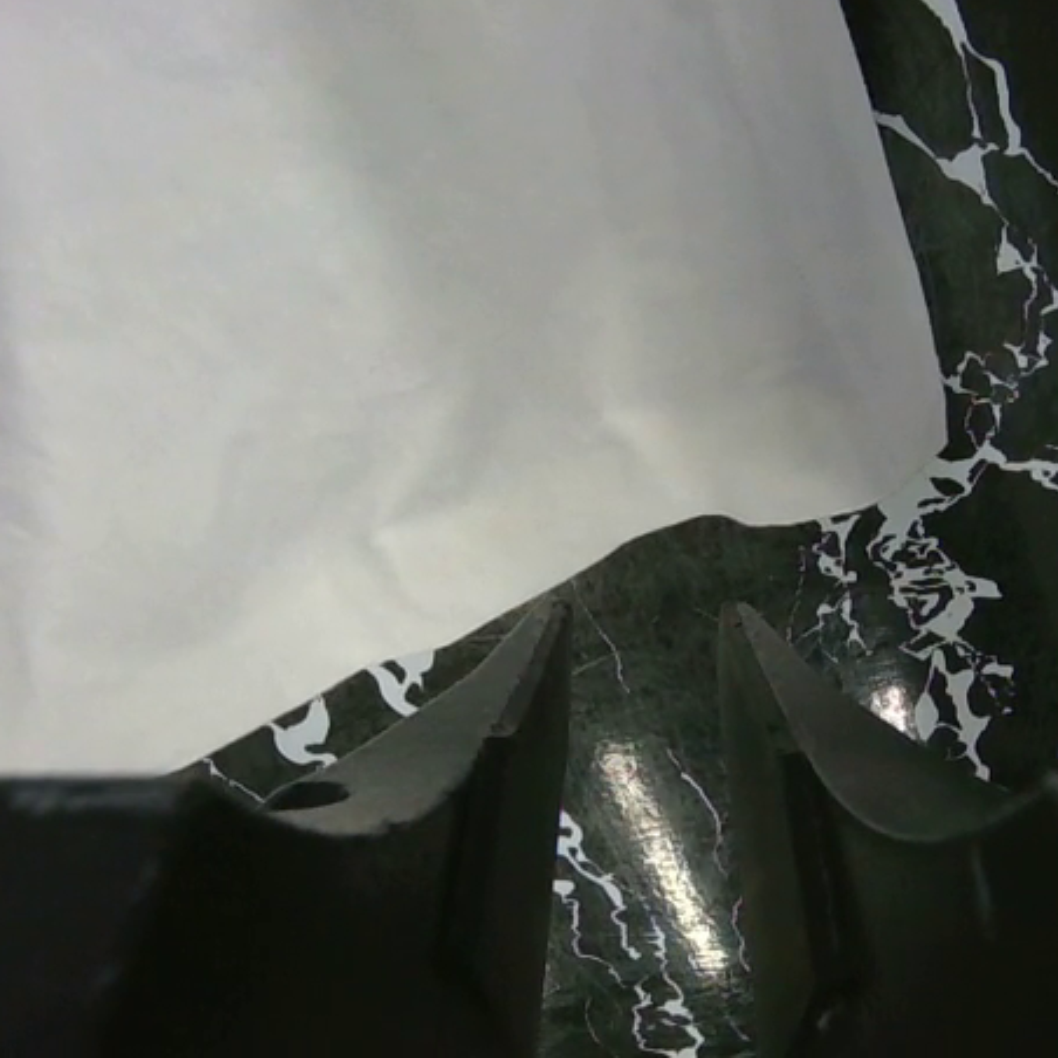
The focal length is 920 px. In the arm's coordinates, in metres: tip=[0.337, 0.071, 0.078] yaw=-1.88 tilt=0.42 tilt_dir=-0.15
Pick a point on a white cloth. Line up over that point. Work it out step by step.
White cloth: at (354, 279)
Spot straight below the gripper: (667, 459)
Error right in the picture ≈ -0.067 m
Error up in the picture ≈ 0.042 m
Picture right, in the arm's axes = (cos(yaw), sin(yaw)) = (cos(-1.88), sin(-1.88)) = (-0.304, -0.953)
Picture up, in the arm's axes = (-sin(yaw), cos(yaw)) = (0.953, -0.304)
Move = error right × picture right + error up × picture up = -0.067 × (-0.304, -0.953) + 0.042 × (0.953, -0.304) = (0.060, 0.051) m
Target = tip + move = (0.337, 0.071) + (0.060, 0.051) = (0.397, 0.122) m
Length of the move = √(0.060² + 0.051²) = 0.079 m
Already lined up (within 0.02 m)? 0.079 ≥ 0.02, so no
